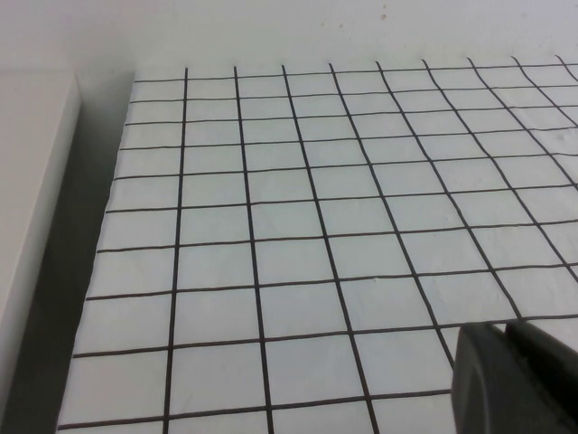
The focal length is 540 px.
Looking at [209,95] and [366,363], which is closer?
[366,363]

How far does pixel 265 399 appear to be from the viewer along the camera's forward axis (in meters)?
0.279

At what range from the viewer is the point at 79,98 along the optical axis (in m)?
0.582

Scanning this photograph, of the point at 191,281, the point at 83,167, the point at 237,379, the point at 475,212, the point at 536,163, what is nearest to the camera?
the point at 237,379

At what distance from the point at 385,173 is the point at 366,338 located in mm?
168

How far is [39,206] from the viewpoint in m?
0.418

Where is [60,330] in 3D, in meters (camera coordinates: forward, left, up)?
(0.618, 0.260, -0.126)

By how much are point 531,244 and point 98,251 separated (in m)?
0.292

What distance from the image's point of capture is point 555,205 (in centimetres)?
40.4

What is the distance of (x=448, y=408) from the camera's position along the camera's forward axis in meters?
0.276

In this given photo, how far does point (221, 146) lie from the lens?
46.7cm

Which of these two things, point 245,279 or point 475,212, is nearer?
point 245,279

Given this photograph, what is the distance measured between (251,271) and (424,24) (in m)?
0.375

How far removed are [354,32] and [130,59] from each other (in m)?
0.239

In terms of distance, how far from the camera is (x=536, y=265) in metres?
0.356

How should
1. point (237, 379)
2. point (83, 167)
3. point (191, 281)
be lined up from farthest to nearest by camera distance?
point (83, 167)
point (191, 281)
point (237, 379)

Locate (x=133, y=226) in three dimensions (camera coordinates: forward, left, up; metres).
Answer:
(0.383, 0.111, -0.005)

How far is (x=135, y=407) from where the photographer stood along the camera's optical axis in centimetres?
27.5

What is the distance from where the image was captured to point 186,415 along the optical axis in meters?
0.271

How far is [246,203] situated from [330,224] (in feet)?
0.220

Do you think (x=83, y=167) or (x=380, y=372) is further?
(x=83, y=167)

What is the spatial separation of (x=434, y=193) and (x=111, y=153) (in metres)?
0.394

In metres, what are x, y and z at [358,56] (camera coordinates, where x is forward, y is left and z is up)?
(0.595, -0.074, 0.178)
